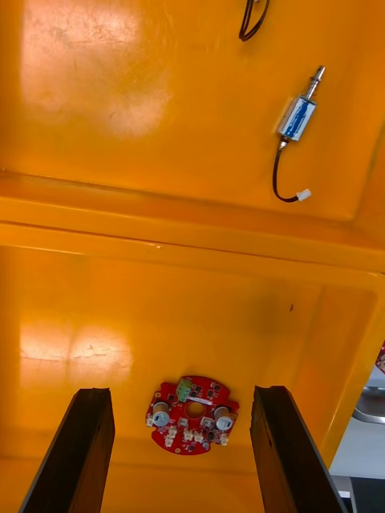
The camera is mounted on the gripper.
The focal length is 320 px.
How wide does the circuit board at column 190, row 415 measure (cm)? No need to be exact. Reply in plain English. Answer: The circuit board at column 190, row 415 is approximately 9 centimeters in width.
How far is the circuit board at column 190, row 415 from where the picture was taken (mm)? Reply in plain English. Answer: From the viewpoint of this photo, the circuit board at column 190, row 415 is 323 millimeters away.
